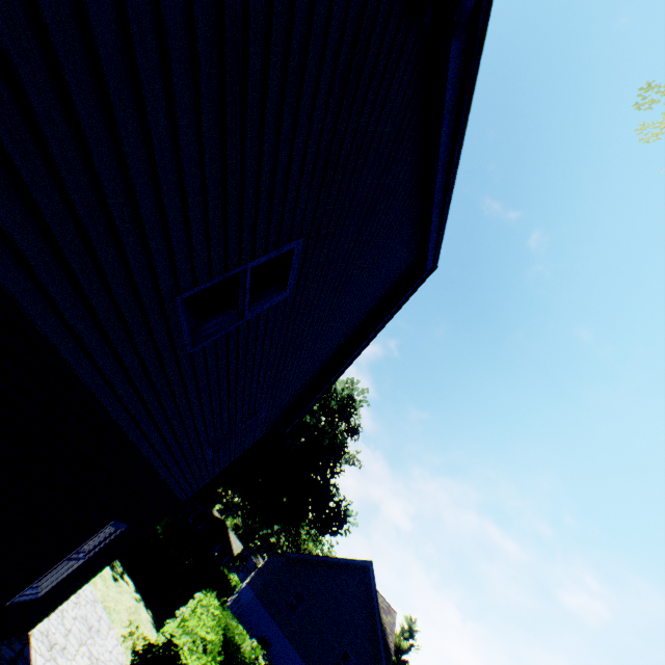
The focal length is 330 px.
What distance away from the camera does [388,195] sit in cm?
477

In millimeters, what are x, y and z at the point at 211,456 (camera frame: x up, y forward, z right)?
(-2874, 7695, -2802)

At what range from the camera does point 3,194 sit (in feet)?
5.28

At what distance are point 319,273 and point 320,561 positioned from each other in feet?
94.7

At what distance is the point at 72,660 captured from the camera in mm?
7680

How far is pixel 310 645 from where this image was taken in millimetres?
23625

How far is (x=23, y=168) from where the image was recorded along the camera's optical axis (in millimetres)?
1594

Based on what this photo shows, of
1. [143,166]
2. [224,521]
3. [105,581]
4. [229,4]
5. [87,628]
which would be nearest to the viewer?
[229,4]

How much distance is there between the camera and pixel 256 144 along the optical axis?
2479 millimetres

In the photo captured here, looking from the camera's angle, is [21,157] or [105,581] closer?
[21,157]

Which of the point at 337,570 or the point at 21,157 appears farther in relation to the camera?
the point at 337,570

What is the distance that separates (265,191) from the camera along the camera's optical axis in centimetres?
290

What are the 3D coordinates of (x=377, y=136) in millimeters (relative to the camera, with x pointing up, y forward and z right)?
(2089, 3547, 482)

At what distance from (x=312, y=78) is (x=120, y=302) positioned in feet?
7.29

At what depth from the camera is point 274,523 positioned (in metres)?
40.4

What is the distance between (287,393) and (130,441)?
186 inches

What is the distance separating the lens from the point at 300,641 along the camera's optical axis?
23.6m

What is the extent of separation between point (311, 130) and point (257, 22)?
3.04 feet

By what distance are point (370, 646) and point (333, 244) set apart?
103 ft

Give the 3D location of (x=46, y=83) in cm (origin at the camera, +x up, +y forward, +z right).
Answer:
(108, 145, -125)

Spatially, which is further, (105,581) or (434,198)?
(105,581)

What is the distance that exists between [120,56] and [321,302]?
4458mm

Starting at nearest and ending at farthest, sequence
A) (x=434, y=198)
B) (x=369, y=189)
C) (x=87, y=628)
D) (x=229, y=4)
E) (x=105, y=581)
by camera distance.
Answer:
(x=229, y=4), (x=369, y=189), (x=434, y=198), (x=87, y=628), (x=105, y=581)
